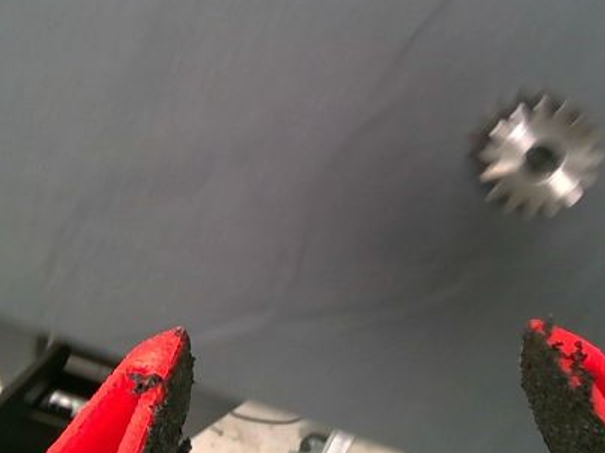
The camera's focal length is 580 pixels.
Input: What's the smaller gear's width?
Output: Around 54 mm.
